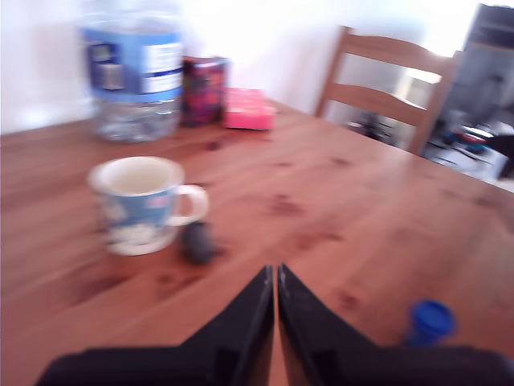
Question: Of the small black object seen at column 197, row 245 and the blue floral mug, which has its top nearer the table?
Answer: small black object

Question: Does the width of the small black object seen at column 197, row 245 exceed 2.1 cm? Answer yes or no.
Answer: yes

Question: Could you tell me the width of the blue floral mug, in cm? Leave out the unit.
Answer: 10.6

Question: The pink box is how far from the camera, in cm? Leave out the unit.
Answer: 69.9

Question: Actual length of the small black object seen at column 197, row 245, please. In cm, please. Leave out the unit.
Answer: 4.6

